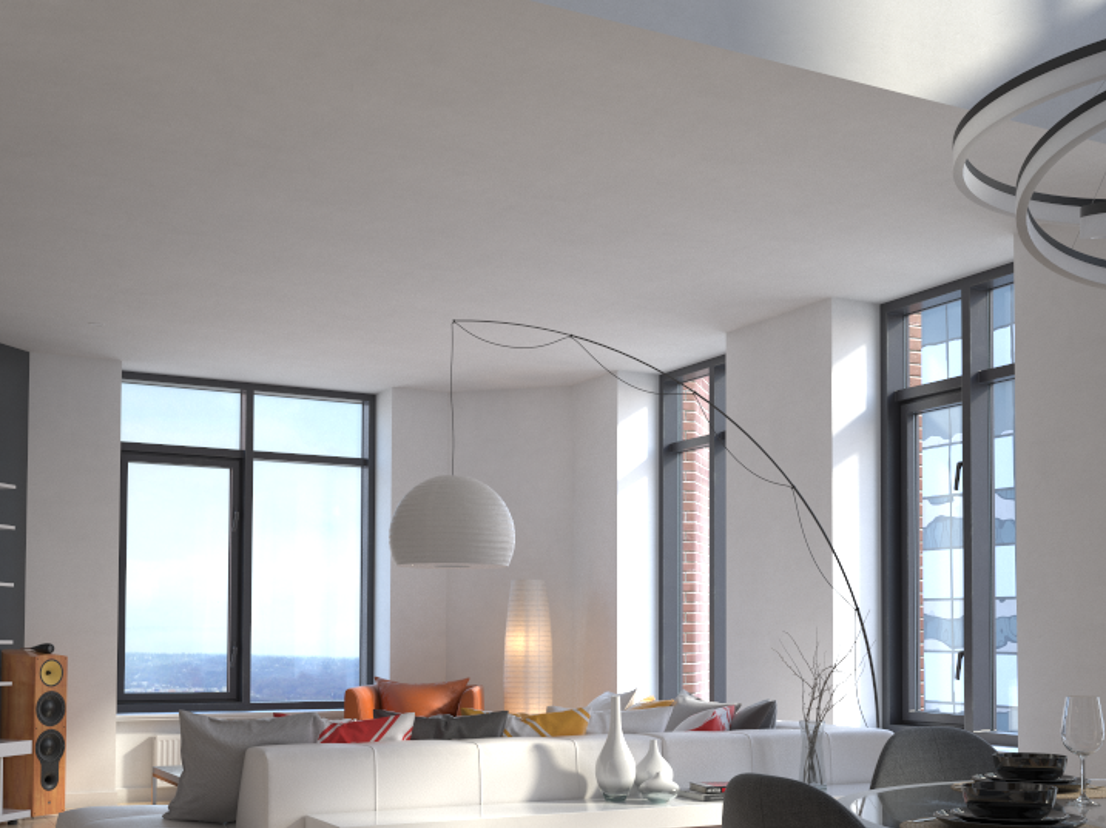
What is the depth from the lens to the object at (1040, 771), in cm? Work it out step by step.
Edges: (992, 763), (1078, 779)
Real size across the line of sight: about 19.6 cm
Size in the image = sqrt((1078 - 992)^2 + (779 - 763)^2) = 87 px
Focal length: about 1370 px
Distance = focal length * real size / size in the image = 1370 * 19.6 / 87 = 308.6 cm
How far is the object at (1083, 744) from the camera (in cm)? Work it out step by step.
Edges: (1082, 696), (1082, 806)
Real size across the line of sight: about 22.5 cm
Size in the image = 806 - 696 = 110 px
Distance = focal length * real size / size in the image = 1370 * 22.5 / 110 = 280.2 cm
